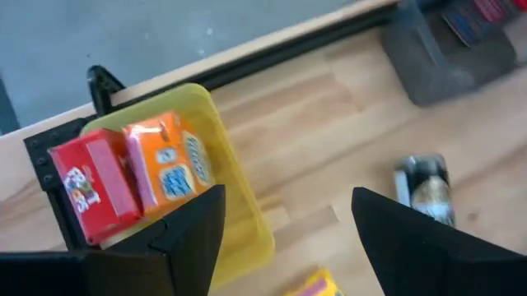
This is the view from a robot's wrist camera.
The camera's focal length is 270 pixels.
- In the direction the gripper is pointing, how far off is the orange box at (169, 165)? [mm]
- about 72 mm
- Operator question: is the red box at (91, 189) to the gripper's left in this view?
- yes
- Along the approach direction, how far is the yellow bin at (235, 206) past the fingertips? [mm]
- about 171 mm
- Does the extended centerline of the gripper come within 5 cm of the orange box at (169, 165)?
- no
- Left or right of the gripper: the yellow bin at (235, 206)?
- left
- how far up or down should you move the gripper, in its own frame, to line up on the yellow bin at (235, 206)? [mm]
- down 111 mm
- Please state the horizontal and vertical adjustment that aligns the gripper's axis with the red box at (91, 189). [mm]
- left 129 mm, then down 31 mm
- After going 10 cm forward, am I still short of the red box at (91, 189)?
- no
